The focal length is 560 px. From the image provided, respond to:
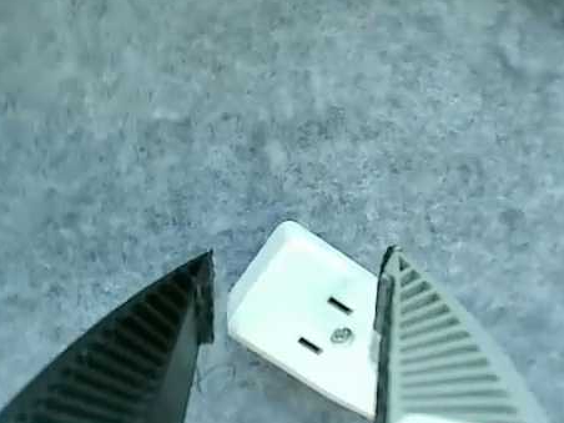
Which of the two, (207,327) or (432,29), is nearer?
(207,327)

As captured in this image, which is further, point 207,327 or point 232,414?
point 232,414

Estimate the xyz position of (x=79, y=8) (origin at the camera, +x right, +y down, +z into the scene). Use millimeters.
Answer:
(-56, -57, 152)

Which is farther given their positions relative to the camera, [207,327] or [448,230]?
[448,230]

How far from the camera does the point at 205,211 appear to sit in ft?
0.50

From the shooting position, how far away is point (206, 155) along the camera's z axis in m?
0.15

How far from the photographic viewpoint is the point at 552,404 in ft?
0.50

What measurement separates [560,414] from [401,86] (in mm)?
95

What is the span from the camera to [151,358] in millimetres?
98

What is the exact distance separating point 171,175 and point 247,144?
0.02 metres

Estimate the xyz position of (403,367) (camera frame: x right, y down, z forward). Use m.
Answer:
(0.019, 0.025, 0.093)

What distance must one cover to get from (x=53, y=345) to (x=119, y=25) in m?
0.09

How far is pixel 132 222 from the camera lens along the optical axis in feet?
0.51

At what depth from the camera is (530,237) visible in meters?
0.15

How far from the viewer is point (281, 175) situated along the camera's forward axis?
152 millimetres

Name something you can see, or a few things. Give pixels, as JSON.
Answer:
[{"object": "white outlet socket", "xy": [303, 316]}]

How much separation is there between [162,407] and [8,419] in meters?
0.02

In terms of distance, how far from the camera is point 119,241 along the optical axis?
15.5 centimetres
